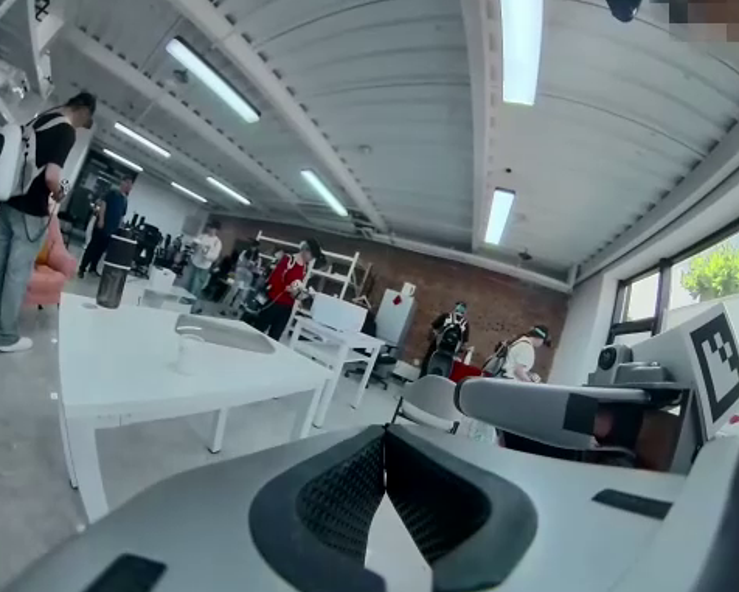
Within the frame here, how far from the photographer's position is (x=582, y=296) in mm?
2934

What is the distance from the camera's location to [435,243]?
187.88 inches

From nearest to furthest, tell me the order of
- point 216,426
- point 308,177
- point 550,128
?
point 216,426, point 550,128, point 308,177

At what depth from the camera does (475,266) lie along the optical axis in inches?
165.29

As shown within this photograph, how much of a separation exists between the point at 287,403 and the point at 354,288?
307.9 cm

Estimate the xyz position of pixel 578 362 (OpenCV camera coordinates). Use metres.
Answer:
(2.853, 0.898, 2.461)

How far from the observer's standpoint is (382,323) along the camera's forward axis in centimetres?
409.0

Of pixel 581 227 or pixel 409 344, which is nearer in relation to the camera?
pixel 581 227

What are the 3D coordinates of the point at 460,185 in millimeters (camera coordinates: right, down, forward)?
(1145, -1429, 2744)

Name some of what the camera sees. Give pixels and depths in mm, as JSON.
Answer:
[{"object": "cup", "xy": [185, 350], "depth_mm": 442}]

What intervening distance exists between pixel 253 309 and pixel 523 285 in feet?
14.047

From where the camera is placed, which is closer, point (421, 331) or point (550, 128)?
point (550, 128)

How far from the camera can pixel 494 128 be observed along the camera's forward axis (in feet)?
5.585

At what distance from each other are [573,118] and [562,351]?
3393mm

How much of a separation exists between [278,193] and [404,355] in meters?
4.289

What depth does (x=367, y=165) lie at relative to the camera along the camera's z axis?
309.5cm

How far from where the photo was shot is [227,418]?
55.16 inches

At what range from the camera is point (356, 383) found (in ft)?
10.816
